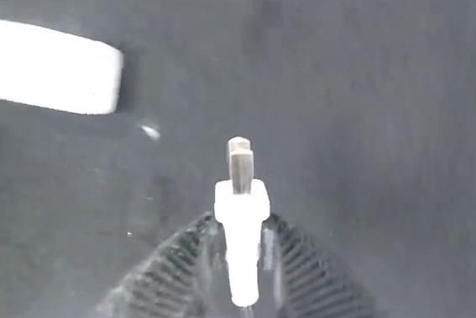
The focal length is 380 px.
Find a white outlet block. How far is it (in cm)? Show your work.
Pixel: (54, 78)
Edge pixels: (50, 109), (65, 33)
Apparent size = √((65 − 50)² + (109 − 33)²) = 77 px
Real size ≈ 3.1 cm
Distance = focal length × real size ÷ apparent size = 380 × 3.1 ÷ 77 = 15.3 cm
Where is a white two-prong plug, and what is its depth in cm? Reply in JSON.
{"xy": [240, 219], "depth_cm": 11.8}
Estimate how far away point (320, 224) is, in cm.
20.0
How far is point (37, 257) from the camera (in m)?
0.187
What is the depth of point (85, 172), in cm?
18.1
